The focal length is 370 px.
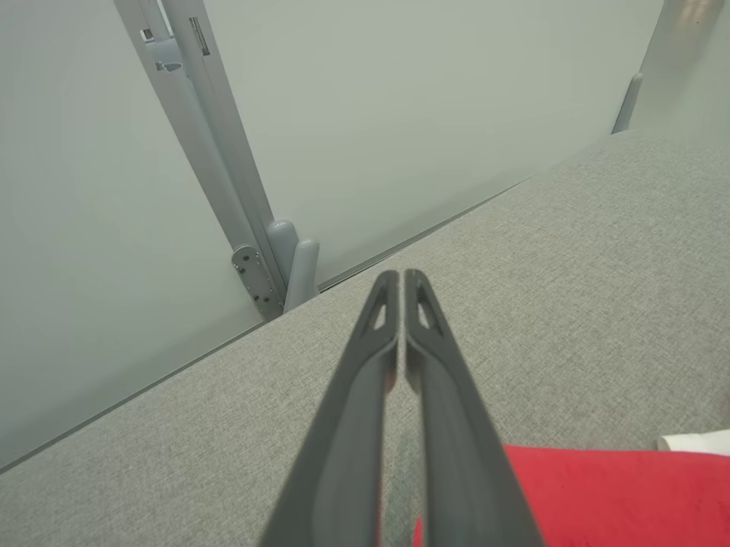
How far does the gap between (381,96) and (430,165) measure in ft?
0.512

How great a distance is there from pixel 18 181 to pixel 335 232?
0.358 m

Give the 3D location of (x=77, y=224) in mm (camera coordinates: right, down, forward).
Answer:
(-276, -47, 365)

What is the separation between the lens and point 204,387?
0.227 meters

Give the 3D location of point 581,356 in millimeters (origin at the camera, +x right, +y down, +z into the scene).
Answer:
(123, 47, 203)

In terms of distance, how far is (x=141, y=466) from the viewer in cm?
19.2

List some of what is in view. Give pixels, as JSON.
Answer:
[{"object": "red cloth", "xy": [663, 494]}, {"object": "metal post", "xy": [207, 151]}]

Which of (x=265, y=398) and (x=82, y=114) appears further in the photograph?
(x=82, y=114)

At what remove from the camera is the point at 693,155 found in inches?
14.22

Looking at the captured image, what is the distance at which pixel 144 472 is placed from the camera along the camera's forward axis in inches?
7.49

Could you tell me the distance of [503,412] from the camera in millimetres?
187

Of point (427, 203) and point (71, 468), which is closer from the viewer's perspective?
point (71, 468)

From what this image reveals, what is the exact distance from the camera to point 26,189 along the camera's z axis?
31.8 centimetres

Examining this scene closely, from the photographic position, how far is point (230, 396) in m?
0.220

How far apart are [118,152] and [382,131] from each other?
0.309 m

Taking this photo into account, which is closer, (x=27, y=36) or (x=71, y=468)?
(x=71, y=468)

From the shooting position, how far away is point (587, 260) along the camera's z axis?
256mm

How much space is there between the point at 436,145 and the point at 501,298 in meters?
0.401
